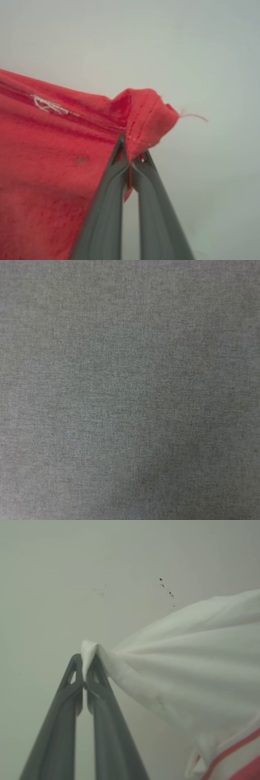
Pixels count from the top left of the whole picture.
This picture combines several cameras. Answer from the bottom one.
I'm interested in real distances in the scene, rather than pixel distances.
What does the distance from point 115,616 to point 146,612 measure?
4.8 centimetres

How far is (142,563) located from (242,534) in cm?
17.9

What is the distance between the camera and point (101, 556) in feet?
0.988

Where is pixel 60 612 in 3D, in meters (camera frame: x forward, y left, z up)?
(0.289, 0.112, 0.061)

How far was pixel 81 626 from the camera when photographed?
28.9cm

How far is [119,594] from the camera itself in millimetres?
295

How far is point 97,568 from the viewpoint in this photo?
297mm

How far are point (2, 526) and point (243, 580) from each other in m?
0.436

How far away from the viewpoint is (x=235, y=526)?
0.345 meters

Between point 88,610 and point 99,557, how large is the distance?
0.093m

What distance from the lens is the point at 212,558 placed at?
0.316 m

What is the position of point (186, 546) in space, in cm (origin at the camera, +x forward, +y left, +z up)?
(31.5, -9.0, 16.7)

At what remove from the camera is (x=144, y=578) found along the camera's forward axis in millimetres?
299

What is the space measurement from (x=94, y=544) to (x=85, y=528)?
46 millimetres

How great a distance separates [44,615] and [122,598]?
0.430ft

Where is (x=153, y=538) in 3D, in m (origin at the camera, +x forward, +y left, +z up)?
(0.314, -0.038, 0.186)

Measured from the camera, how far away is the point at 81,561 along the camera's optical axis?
297mm

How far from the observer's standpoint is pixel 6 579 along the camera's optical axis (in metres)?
0.291
